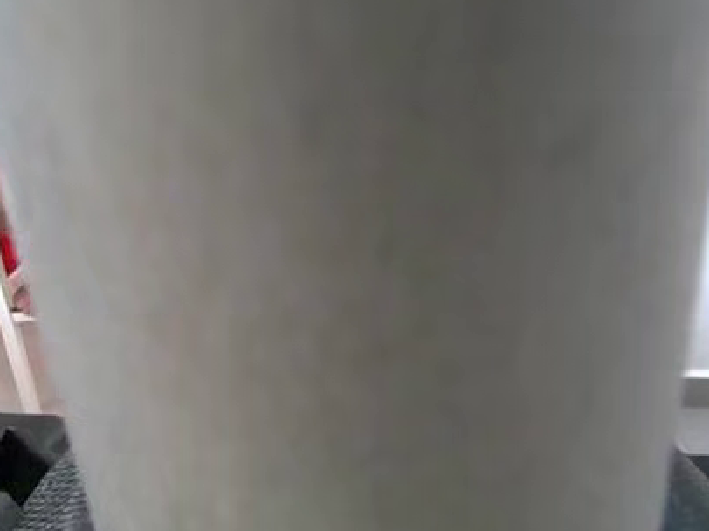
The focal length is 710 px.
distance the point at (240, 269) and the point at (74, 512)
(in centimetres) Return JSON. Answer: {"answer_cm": 4}
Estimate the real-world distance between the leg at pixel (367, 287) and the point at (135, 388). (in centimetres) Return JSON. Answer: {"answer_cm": 2}
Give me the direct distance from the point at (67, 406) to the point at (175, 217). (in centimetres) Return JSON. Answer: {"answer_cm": 2}
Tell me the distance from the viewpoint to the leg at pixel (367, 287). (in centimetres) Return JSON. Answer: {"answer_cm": 5}
